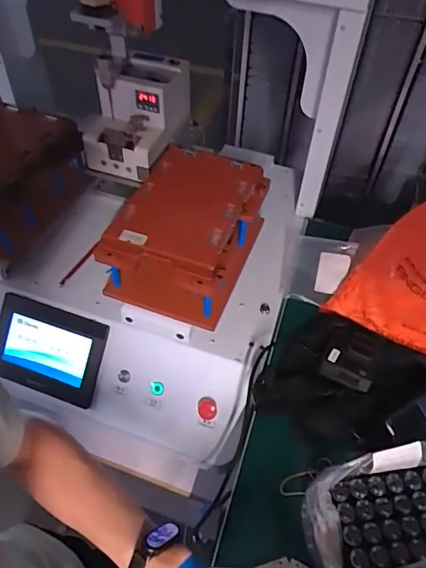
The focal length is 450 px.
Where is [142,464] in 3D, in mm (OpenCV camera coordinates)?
(-119, 308, 765)

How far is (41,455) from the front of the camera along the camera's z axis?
46.3 centimetres

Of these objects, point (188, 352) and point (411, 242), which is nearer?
point (411, 242)

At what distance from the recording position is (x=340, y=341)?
65.4 centimetres

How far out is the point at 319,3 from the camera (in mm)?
605

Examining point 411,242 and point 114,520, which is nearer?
point 114,520

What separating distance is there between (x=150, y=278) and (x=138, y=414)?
9.09 inches

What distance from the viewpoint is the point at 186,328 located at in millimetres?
702

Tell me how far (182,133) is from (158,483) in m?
0.64

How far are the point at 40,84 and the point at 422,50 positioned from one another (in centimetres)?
97.5

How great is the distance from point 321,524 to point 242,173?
0.51m

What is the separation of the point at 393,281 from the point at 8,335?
62.7 centimetres

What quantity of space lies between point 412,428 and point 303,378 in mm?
149

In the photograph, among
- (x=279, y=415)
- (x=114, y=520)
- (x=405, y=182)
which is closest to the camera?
(x=114, y=520)

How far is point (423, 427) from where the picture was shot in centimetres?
57.5

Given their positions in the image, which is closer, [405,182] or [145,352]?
[145,352]

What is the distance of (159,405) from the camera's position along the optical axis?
2.354 feet

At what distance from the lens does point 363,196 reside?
162.4cm

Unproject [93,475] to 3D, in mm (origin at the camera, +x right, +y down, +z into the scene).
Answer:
(-121, 195, 457)

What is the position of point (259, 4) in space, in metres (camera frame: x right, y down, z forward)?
(0.070, -0.424, 0.682)

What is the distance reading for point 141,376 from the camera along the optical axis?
0.73 metres

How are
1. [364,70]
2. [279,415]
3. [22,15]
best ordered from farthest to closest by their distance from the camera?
[364,70]
[22,15]
[279,415]

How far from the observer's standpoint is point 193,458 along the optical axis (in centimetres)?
72.0
